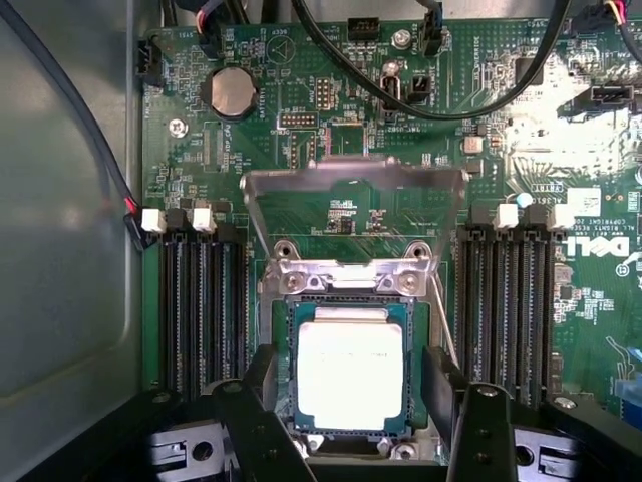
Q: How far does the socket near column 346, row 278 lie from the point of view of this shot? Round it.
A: 6in.
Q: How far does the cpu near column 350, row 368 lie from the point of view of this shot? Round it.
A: 6in.
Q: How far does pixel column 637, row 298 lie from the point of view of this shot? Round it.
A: 6in.
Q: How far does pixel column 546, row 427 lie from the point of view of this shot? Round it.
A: 4in.
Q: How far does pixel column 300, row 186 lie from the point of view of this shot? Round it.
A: 7in.
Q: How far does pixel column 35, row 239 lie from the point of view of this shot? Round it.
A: 5in.
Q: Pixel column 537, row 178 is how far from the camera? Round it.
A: 6in.
